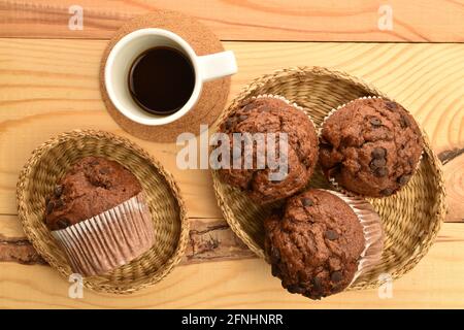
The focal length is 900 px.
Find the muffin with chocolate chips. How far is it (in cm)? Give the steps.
Location: (323, 242)
Edges: (268, 261), (379, 222)
Apparent size = √((379 - 268)² + (261 - 222)²) = 118 px
Actual size ≈ 8.5 cm
Distance from the camera = focal length · actual size / apparent size = 900 · 8.5 / 118 = 64.8 cm
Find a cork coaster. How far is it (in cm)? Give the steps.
Location: (207, 93)
Edges: (173, 11), (174, 140)
Apparent size = √((174 - 173)² + (140 - 11)²) = 129 px
Actual size ≈ 10.2 cm
Distance from the camera = focal length · actual size / apparent size = 900 · 10.2 / 129 = 71.2 cm
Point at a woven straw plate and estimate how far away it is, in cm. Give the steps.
Location: (394, 211)
Edges: (243, 90), (429, 246)
Apparent size = √((429 - 243)² + (246 - 90)²) = 243 px
Actual size ≈ 18.9 cm
Distance from the camera = focal length · actual size / apparent size = 900 · 18.9 / 243 = 70.0 cm
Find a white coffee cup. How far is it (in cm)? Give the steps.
Location: (147, 42)
Edges: (104, 78), (235, 62)
Apparent size = √((235 - 104)² + (78 - 62)²) = 132 px
Actual size ≈ 9.4 cm
Distance from the camera = focal length · actual size / apparent size = 900 · 9.4 / 132 = 64.1 cm
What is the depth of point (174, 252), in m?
0.699
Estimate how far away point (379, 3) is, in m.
0.724
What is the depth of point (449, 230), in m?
0.731
